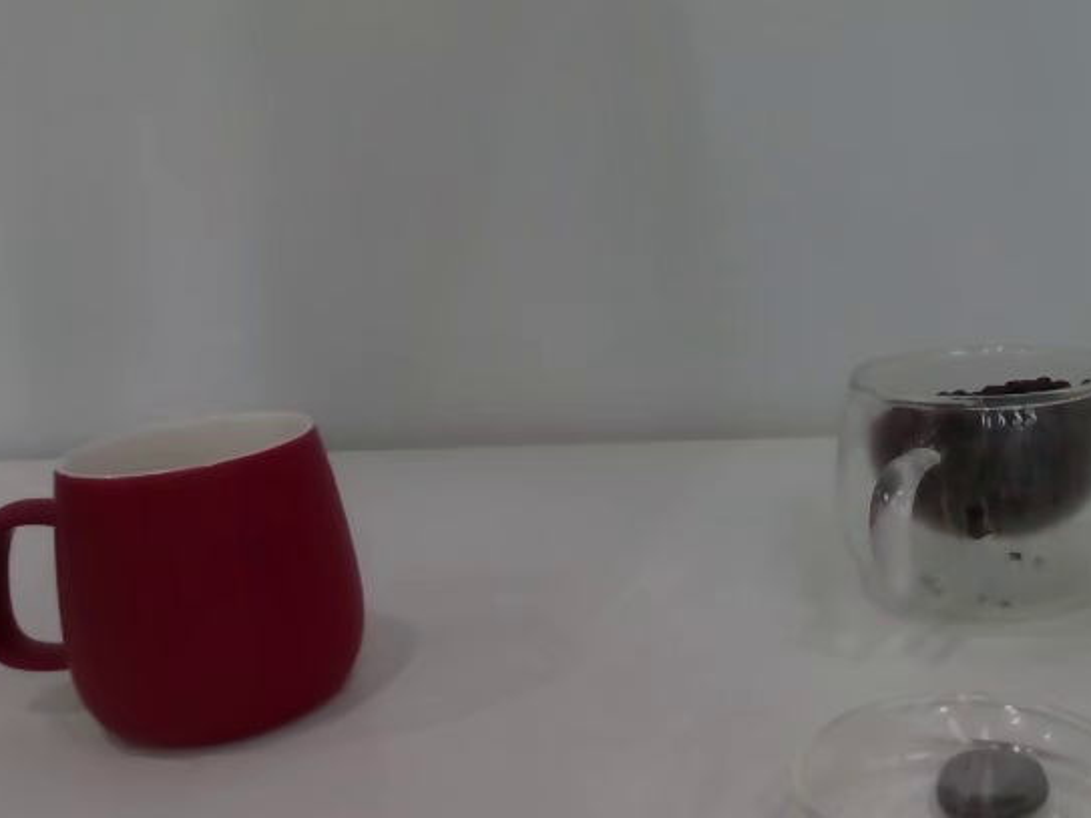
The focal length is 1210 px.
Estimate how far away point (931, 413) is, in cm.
38.1
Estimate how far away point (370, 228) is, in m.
0.672
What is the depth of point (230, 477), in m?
0.352
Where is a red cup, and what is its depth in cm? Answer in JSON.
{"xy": [195, 577], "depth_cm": 34.9}
